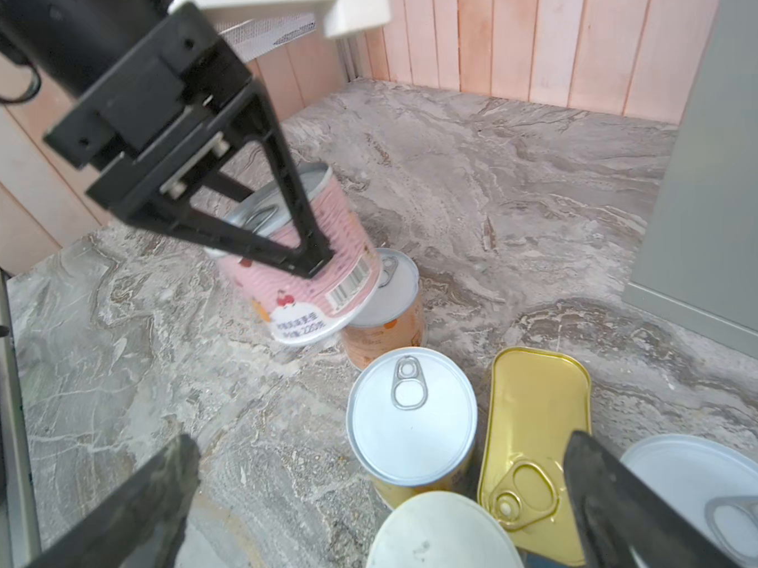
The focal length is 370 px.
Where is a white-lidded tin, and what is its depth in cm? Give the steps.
Pixel: (438, 538)
Edges: (376, 535), (508, 535)
Size in pixels = 508 − 376 = 132 px
True size ≈ 5.6 cm
Distance from the camera = focal length × true size ÷ size in pixels = 370 × 5.6 ÷ 132 = 15.7 cm
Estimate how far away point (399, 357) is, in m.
0.240
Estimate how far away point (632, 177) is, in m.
0.407
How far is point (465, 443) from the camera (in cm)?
19.3
